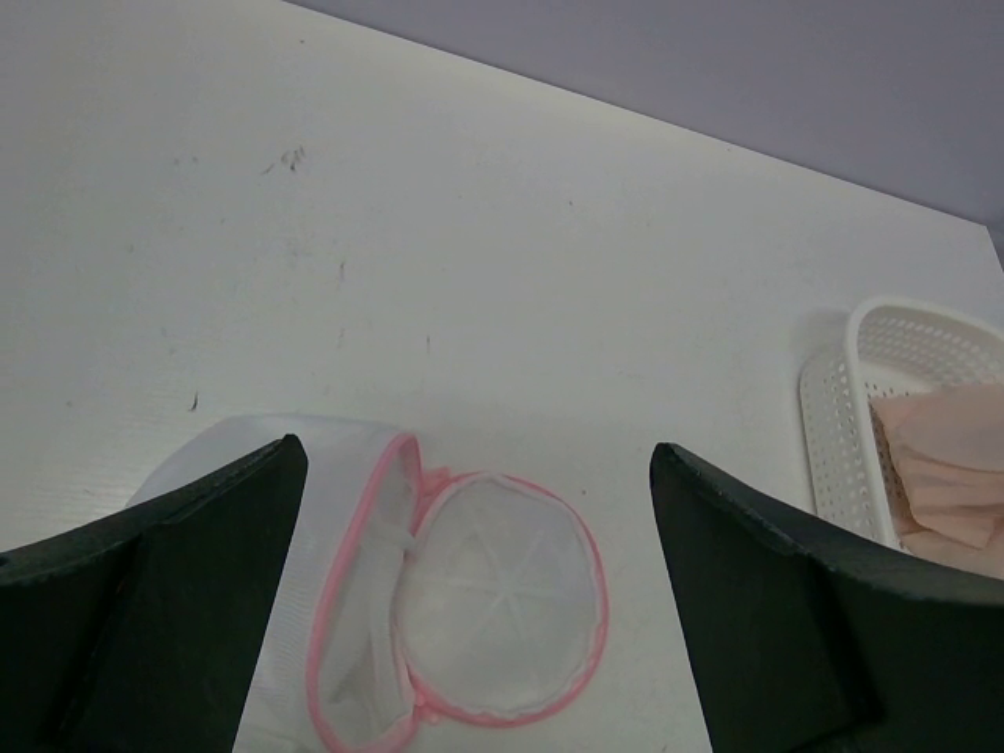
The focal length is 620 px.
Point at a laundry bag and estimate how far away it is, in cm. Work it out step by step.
Pixel: (472, 603)
Edges: (301, 416), (481, 724)
Span in the image = sqrt((481 - 301)**2 + (724 - 416)**2) = 357 px
True span ~ 22.8 cm
Distance = focal length * true span / span in the image = 620 * 22.8 / 357 = 39.6 cm
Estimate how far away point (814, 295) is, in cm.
63.4
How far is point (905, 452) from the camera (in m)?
0.525
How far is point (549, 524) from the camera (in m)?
0.445
